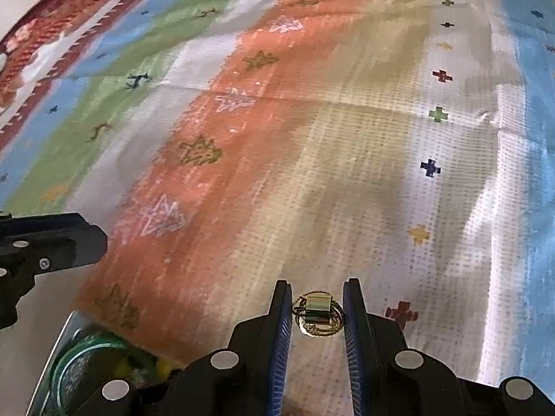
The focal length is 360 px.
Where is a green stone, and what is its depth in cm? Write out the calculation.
Position in the image: (317, 315)
Edges: (318, 291), (318, 337)
Span in the image = 337 - 291 = 46 px
Real span ≈ 1.6 cm
Distance = focal length * real span / span in the image = 360 * 1.6 / 46 = 12.5 cm
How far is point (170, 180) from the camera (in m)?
0.282
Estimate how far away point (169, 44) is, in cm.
39.9
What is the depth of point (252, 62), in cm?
35.9
